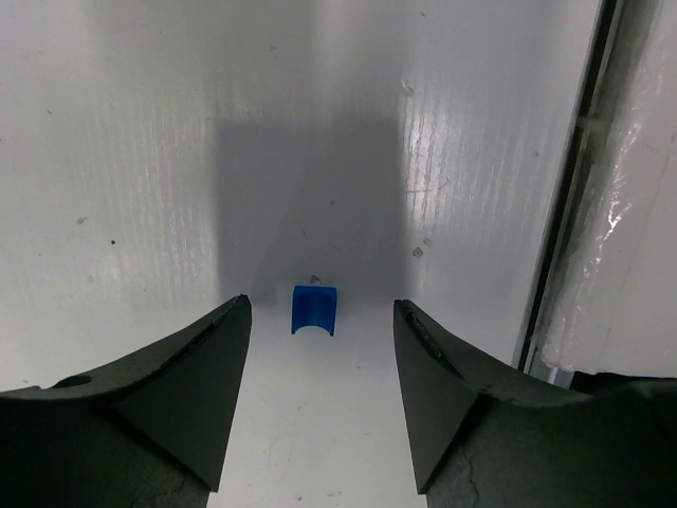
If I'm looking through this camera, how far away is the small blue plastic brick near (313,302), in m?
0.154

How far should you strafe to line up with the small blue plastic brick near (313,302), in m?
0.003 to the left

